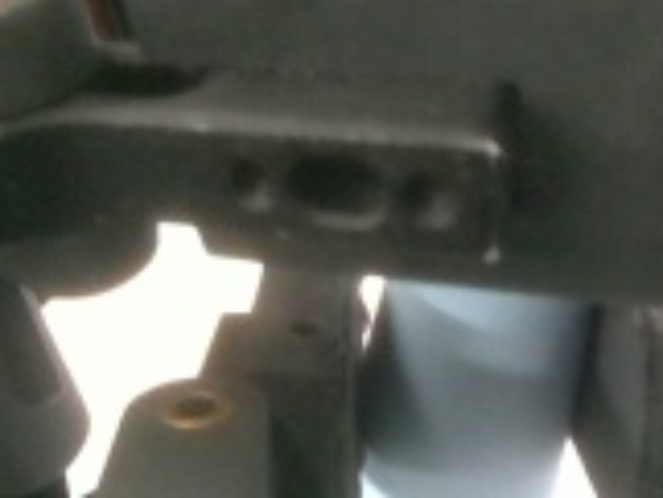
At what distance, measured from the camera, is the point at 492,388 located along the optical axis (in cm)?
8.2

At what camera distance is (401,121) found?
53 mm

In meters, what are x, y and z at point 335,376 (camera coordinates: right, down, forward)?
(0.000, 0.011, 0.075)

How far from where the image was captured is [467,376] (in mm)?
81

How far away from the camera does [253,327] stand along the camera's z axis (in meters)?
0.079

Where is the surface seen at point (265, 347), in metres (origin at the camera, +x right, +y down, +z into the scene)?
(-0.005, 0.008, 0.077)

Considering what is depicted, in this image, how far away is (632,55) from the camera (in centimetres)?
4.8

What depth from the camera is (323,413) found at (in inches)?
2.97

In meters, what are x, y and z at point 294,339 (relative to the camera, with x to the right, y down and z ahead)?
(-0.003, 0.008, 0.078)

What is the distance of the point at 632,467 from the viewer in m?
0.077

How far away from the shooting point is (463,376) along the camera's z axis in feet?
0.267

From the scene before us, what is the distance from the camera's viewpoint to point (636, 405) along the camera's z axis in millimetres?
76
